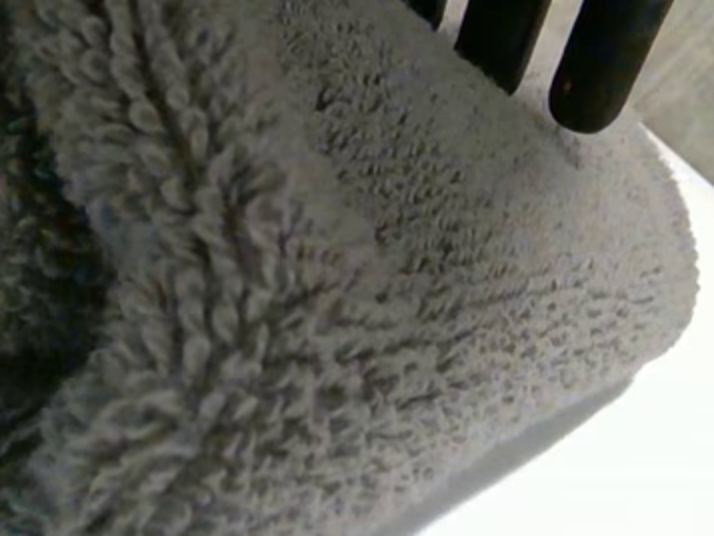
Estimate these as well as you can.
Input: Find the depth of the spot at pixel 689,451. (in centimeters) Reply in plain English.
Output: The spot at pixel 689,451 lies at roughly 21.2 centimeters from the camera.
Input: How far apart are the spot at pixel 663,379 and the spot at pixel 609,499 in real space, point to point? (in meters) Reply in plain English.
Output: The 3D distance between the spot at pixel 663,379 and the spot at pixel 609,499 comes to 0.079 meters.
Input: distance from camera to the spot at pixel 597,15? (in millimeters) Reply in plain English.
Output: The depth of the spot at pixel 597,15 is 118 millimeters.
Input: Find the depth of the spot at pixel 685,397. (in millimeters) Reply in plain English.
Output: Relative to the camera, the spot at pixel 685,397 sits at a depth of 239 millimeters.
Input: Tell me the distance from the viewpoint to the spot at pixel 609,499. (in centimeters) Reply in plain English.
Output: Along the camera's viewing axis, the spot at pixel 609,499 is 17.0 centimeters out.
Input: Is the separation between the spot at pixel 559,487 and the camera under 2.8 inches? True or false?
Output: false
